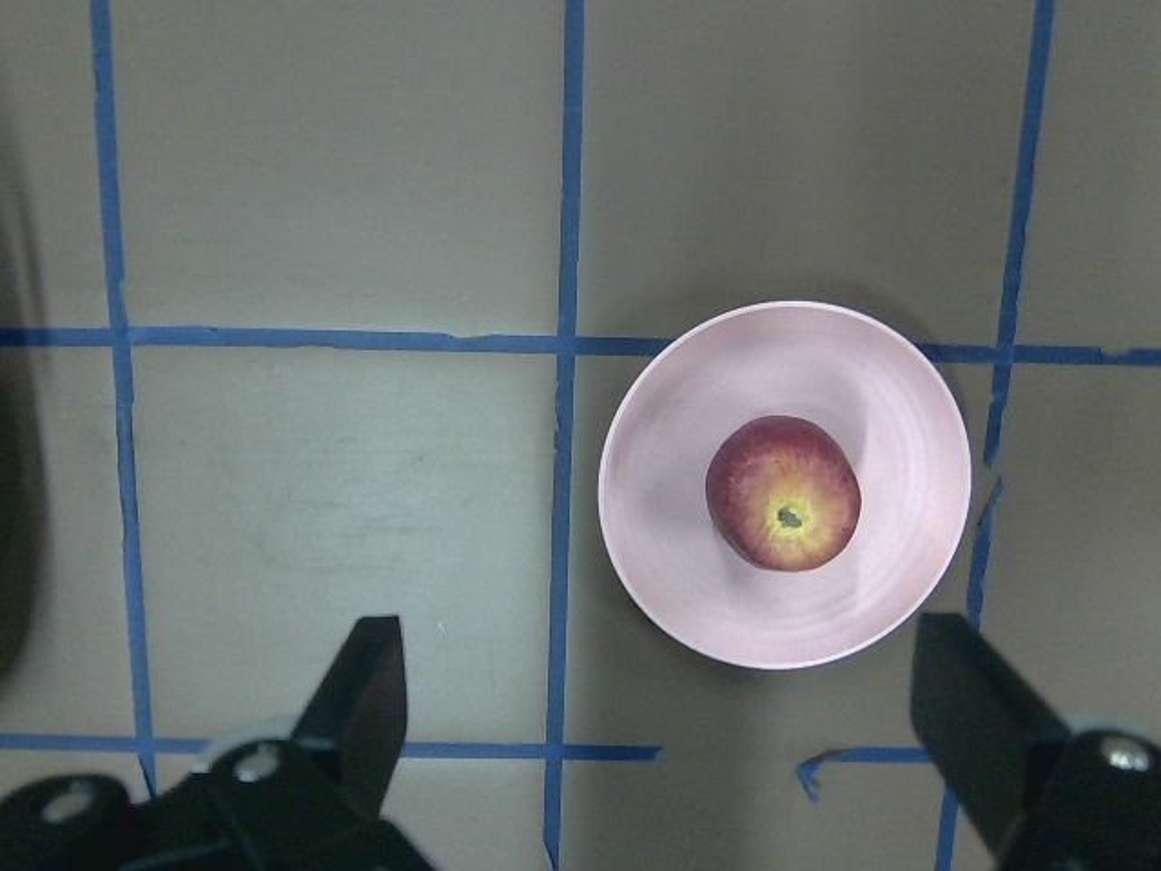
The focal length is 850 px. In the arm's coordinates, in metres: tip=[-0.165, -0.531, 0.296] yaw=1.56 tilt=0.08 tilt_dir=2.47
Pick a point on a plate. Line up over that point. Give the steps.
Plate: pixel (824, 363)
Where the gripper would land: (603, 421)
Error right in the image ≈ 0.118 m
Error up in the image ≈ 0.030 m
Image right, in the arm's axes = (cos(yaw), sin(yaw)) = (cos(1.56), sin(1.56)) = (0.011, 1.000)
Image up, in the arm's axes = (-sin(yaw), cos(yaw)) = (-1.000, 0.011)
Move = error right · image right + error up · image up = 0.118 · (0.011, 1.000) + 0.030 · (-1.000, 0.011) = (-0.029, 0.118) m
Goal = tip + move = (-0.165, -0.531) + (-0.029, 0.118) = (-0.194, -0.413) m
Distance to move = √((-0.029)² + 0.118²) = 0.122 m
Lined up to begin with (within 0.02 m)? 0.122 ≥ 0.02, so no
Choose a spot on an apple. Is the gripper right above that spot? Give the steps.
Apple: pixel (784, 498)
Where the gripper would land: (603, 421)
Error right in the image ≈ 0.082 m
Error up in the image ≈ -0.028 m
Image right, in the arm's axes = (cos(yaw), sin(yaw)) = (cos(1.56), sin(1.56)) = (0.011, 1.000)
Image up, in the arm's axes = (-sin(yaw), cos(yaw)) = (-1.000, 0.011)
Move = error right · image right + error up · image up = 0.082 · (0.011, 1.000) + (-0.028) · (-1.000, 0.011) = (0.029, 0.082) m
Goal = tip + move = (-0.165, -0.531) + (0.029, 0.082) = (-0.136, -0.449) m
Distance to move = √(0.029² + 0.082²) = 0.087 m
Lined up (within 0.02 m)? 0.087 ≥ 0.02, so no
